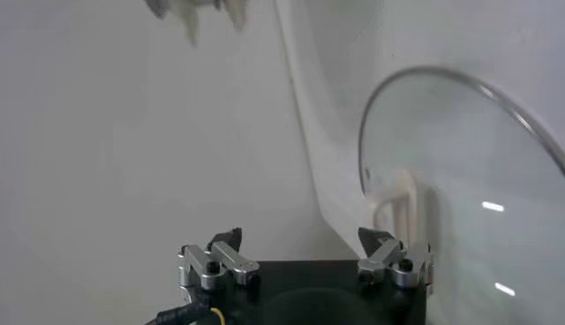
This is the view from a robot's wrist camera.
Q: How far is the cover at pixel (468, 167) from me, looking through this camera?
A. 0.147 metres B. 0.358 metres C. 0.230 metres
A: C. 0.230 metres
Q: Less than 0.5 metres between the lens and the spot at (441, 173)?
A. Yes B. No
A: A. Yes
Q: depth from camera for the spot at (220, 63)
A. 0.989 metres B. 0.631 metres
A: B. 0.631 metres
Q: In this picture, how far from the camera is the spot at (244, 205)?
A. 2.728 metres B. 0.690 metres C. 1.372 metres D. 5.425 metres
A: B. 0.690 metres
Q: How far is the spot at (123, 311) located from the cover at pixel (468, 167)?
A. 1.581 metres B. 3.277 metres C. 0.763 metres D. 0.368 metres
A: C. 0.763 metres
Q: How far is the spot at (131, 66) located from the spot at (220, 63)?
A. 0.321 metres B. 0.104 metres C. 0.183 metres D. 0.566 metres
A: C. 0.183 metres
